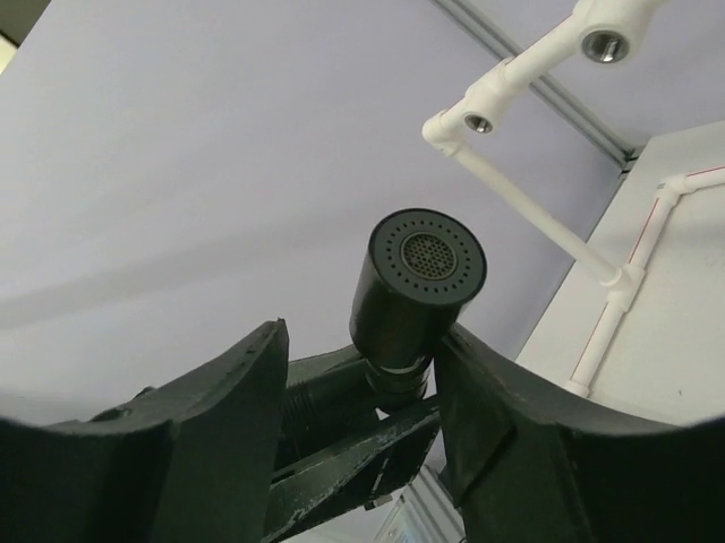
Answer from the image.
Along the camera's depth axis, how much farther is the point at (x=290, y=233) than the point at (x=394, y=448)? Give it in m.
roughly 0.541 m
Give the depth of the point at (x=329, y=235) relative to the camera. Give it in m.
roughly 0.752 m
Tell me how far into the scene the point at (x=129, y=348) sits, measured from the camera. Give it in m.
roughly 0.699 m
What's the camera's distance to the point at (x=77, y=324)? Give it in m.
roughly 0.680 m
